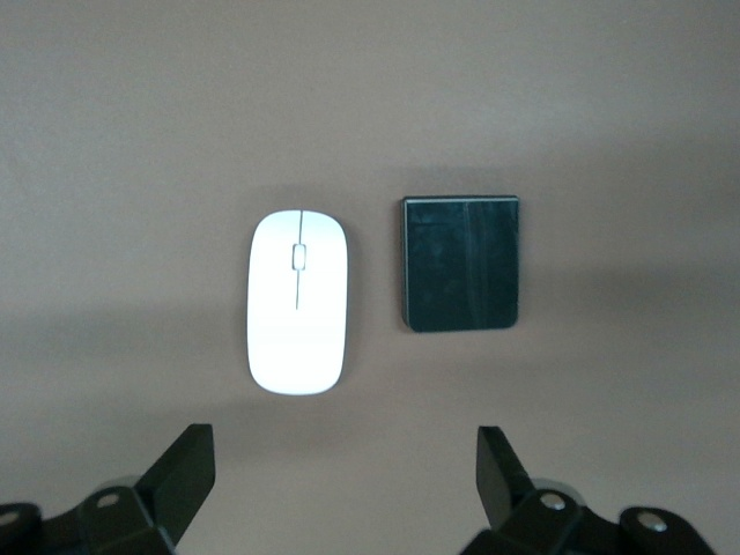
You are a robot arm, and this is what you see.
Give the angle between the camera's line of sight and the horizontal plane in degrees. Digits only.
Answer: 83
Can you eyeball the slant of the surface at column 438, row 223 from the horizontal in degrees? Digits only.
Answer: 0
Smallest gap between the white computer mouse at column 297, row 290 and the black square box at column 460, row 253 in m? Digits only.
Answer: 0.035
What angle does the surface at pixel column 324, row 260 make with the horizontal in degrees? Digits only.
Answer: 7
